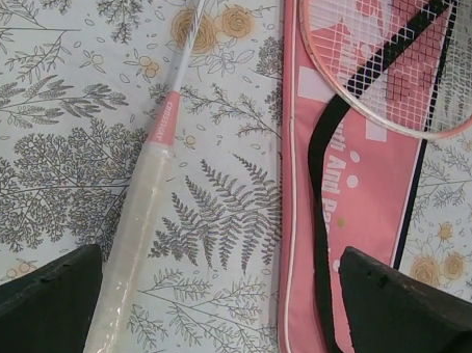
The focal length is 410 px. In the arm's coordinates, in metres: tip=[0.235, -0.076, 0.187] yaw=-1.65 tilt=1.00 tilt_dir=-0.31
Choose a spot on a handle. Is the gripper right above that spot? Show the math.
Handle: pixel (139, 218)
Going straight down, the gripper lands at: (145, 246)
Gap right in the image ≈ -0.005 m
Gap up in the image ≈ 0.020 m
Image right, in the arm's axes = (cos(yaw), sin(yaw)) = (cos(-1.65), sin(-1.65)) = (-0.079, -0.997)
Image up, in the arm's axes = (-sin(yaw), cos(yaw)) = (0.997, -0.079)
Move = gap right × image right + gap up × image up = -0.005 × (-0.079, -0.997) + 0.020 × (0.997, -0.079) = (0.020, 0.003) m
Goal = tip + move = (0.235, -0.076) + (0.020, 0.003) = (0.255, -0.073) m
Length of the move = √(0.020² + 0.003²) = 0.02022 m
Lined up (within 0.02 m)? 0.02022 ≥ 0.02, so no
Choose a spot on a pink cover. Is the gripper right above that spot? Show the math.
Pink cover: pixel (368, 177)
Going straight down, the gripper lands at: (145, 246)
Gap right in the image ≈ 0.204 m
Gap up in the image ≈ 0.065 m
Image right, in the arm's axes = (cos(yaw), sin(yaw)) = (cos(-1.65), sin(-1.65)) = (-0.079, -0.997)
Image up, in the arm's axes = (-sin(yaw), cos(yaw)) = (0.997, -0.079)
Move = gap right × image right + gap up × image up = 0.204 × (-0.079, -0.997) + 0.065 × (0.997, -0.079) = (0.049, -0.209) m
Goal = tip + move = (0.235, -0.076) + (0.049, -0.209) = (0.284, -0.285) m
Length of the move = √(0.049² + (-0.209)²) = 0.215 m
Lined up (within 0.02 m)? 0.215 ≥ 0.02, so no
